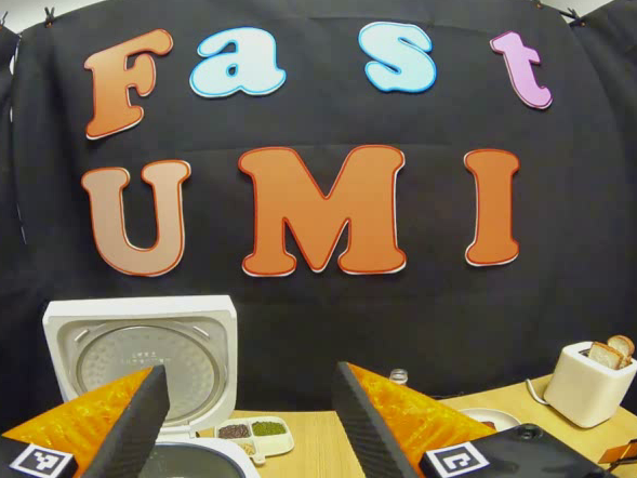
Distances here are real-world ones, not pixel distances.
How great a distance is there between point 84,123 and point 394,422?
1027 millimetres

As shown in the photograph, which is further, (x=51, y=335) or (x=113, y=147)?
(x=113, y=147)

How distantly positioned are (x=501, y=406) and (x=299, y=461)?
19.39 inches

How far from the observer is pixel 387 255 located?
0.721m

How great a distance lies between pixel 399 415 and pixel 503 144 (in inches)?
30.05

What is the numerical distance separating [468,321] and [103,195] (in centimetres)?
97.1

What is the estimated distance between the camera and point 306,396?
0.763 m

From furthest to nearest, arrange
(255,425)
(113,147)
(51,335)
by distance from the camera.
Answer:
(113,147)
(255,425)
(51,335)

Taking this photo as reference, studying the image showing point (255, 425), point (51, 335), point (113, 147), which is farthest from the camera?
point (113, 147)

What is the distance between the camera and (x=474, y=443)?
75 millimetres

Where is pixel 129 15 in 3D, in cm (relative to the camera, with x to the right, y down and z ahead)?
(-51.9, -77.4, 71.3)

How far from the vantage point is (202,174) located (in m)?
0.742

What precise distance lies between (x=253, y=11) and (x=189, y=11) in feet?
0.624

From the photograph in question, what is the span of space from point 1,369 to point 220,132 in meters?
0.896

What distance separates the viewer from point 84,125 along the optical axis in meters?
0.750

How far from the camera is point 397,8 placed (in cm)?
68.3

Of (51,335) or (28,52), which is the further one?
(28,52)

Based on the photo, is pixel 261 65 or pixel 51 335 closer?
pixel 51 335

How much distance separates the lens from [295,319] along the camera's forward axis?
2.469 feet

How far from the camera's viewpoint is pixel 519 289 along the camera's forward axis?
69.1 cm

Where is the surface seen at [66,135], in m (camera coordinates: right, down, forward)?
(-0.709, -0.346, 0.758)

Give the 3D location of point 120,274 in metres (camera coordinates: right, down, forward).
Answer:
(-0.515, 0.110, 0.796)

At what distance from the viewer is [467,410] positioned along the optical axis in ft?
2.108
